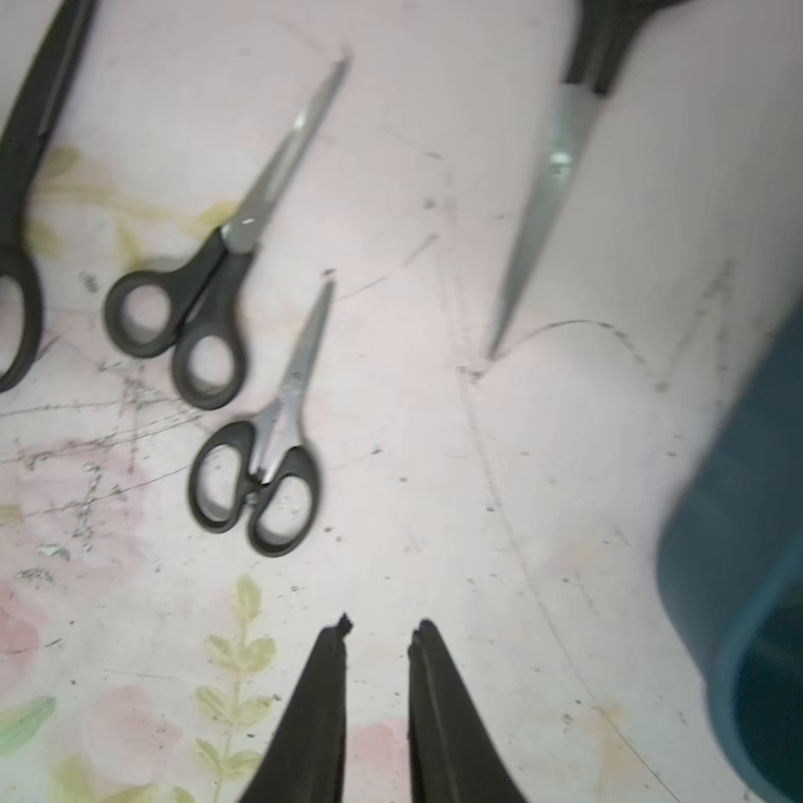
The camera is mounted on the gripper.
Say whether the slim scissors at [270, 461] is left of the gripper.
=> Yes.
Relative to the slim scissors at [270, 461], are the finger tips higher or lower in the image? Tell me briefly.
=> In the image, the finger tips appear lower than the slim scissors at [270, 461].
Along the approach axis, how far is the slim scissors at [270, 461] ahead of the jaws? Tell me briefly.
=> Something like 4.1 inches.
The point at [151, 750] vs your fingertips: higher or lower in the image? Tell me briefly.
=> The point at [151, 750] is lower in the image.
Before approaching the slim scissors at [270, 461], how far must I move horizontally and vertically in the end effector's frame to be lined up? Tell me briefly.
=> You'd move 1.9 inches to the left and 1.1 inches down.
